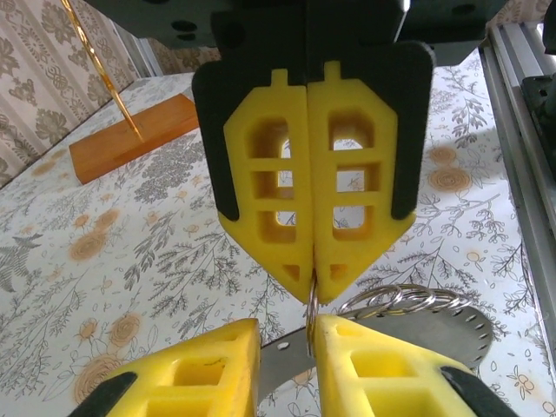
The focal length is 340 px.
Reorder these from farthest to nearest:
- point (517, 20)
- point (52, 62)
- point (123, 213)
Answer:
point (52, 62), point (517, 20), point (123, 213)

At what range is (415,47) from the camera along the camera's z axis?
0.067 metres

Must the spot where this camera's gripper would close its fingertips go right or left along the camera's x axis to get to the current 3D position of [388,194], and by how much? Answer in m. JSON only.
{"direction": "right", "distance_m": 0.024}

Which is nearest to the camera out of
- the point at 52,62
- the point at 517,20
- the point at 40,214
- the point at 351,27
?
the point at 351,27

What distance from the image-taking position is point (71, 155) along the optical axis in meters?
0.530

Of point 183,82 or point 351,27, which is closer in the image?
point 351,27

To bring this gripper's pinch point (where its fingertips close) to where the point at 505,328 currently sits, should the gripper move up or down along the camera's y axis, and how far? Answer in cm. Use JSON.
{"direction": "down", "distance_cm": 4.6}

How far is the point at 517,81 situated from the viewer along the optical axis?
1.424 ft

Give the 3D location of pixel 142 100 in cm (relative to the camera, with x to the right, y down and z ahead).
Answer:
(-28.2, -22.1, 68.3)

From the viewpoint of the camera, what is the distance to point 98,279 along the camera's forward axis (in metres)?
0.346

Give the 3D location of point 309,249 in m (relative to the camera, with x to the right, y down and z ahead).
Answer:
(0.008, 0.011, 0.089)

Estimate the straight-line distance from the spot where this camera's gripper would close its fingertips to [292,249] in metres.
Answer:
0.024

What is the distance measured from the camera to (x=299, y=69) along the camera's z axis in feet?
0.239

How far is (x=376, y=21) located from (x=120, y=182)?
47.3 cm

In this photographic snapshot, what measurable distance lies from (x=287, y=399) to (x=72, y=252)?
0.302 meters

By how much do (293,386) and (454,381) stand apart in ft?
0.640

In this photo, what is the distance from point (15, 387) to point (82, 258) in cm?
13.4

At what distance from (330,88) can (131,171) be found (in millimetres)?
474

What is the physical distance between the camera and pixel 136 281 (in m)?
0.331

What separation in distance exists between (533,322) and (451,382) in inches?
8.72

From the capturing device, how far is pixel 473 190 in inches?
12.57

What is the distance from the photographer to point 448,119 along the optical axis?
0.409 metres

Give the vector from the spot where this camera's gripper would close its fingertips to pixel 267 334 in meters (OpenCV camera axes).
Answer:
(-0.013, 0.062, 0.168)

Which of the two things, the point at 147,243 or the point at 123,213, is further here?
the point at 123,213

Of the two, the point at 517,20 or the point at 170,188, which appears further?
the point at 517,20

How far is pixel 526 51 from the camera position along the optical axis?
1.580ft

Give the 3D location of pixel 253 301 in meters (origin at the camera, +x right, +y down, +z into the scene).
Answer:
(-0.023, 0.078, 0.286)
